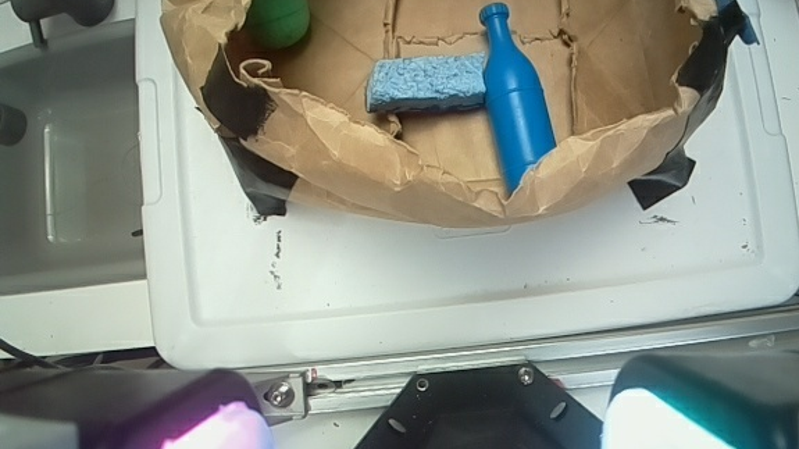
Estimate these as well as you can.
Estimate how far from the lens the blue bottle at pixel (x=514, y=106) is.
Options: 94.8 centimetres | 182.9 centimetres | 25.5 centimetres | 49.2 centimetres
25.5 centimetres
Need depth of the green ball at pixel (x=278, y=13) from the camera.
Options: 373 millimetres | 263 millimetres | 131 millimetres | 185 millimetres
263 millimetres
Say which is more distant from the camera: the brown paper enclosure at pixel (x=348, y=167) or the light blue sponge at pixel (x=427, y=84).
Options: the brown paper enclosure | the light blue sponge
the light blue sponge
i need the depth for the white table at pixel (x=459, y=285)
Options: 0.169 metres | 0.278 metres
0.278 metres
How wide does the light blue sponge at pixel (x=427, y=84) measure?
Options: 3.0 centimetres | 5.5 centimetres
3.0 centimetres
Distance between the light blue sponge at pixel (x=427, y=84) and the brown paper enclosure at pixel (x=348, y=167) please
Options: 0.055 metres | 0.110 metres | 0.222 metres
0.110 metres
